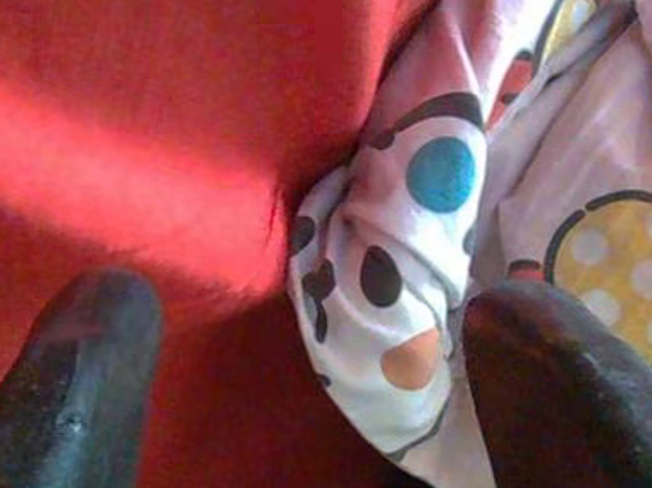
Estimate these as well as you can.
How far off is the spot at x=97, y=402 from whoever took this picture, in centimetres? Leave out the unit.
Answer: 6.6
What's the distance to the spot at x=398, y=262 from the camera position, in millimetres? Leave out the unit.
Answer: 241
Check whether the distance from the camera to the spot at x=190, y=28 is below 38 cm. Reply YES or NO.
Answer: YES
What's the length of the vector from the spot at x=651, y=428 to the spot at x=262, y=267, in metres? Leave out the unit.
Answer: 0.188
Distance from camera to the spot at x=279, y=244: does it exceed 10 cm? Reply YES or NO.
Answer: YES
